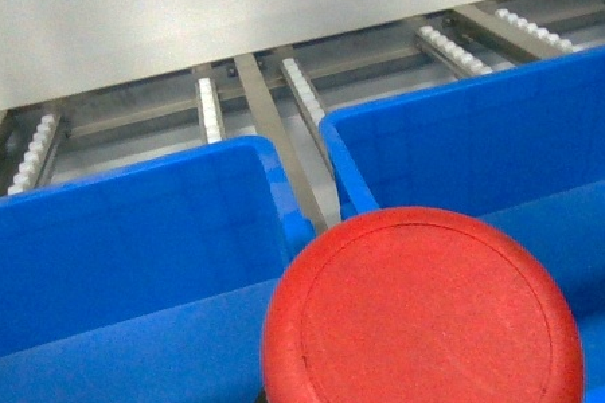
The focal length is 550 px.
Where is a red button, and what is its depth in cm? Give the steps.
Pixel: (424, 366)
Endpoints: (262, 365), (584, 365)
Size in the image = 584 - 262 = 322 px
Physical size ~ 3.8 cm
Depth = focal length * physical size / size in the image = 550 * 3.8 / 322 = 6.5 cm
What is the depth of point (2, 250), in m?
0.444
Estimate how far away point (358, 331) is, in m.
0.063
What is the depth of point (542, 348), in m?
0.062
